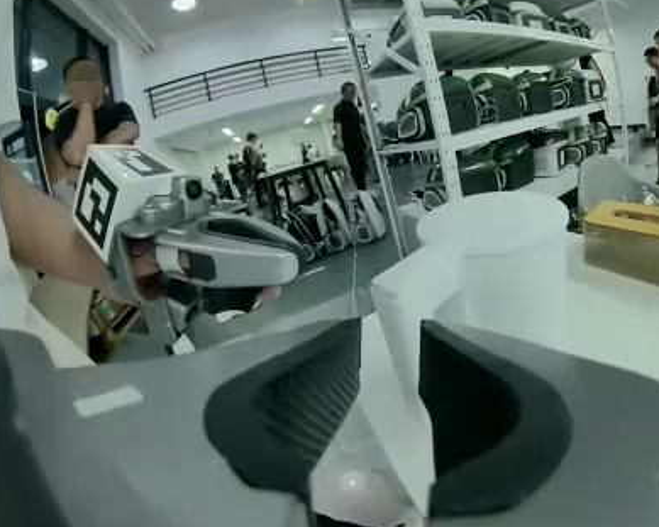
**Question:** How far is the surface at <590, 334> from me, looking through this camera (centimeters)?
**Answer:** 26.3 cm

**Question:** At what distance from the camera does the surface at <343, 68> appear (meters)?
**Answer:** 5.800 m

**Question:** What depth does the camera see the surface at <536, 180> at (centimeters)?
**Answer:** 107.3 cm

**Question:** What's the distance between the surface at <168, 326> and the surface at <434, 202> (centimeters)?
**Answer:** 110.8 cm

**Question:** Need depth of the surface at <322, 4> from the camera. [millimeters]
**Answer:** 4726 mm

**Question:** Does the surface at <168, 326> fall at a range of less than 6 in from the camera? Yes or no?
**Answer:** no

